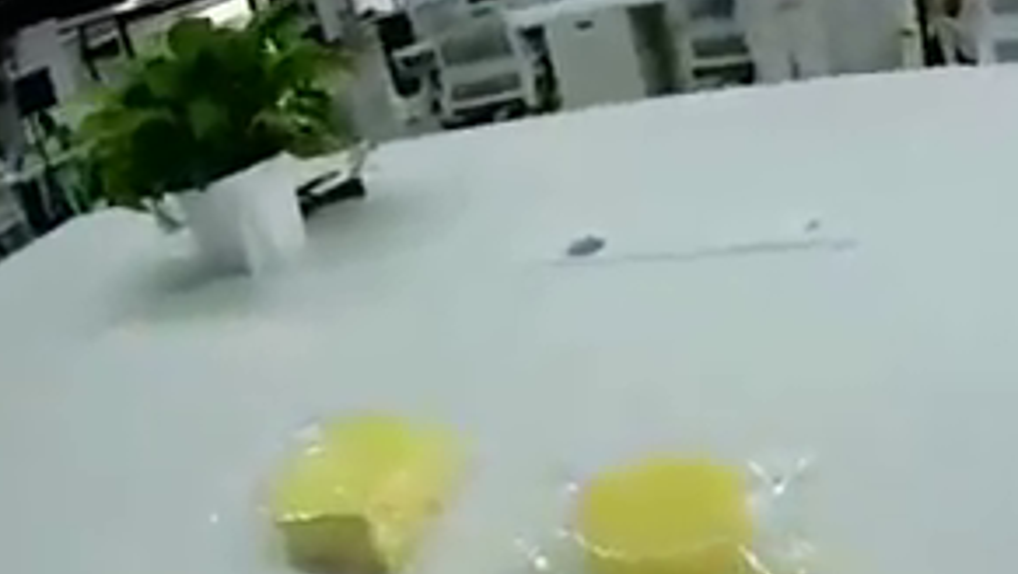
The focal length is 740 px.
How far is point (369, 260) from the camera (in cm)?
84.3
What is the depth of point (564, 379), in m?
0.503
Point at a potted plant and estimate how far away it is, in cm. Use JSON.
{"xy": [194, 131], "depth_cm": 74.8}
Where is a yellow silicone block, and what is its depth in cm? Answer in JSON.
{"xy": [365, 488], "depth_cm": 38.5}
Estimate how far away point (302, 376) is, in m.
0.617
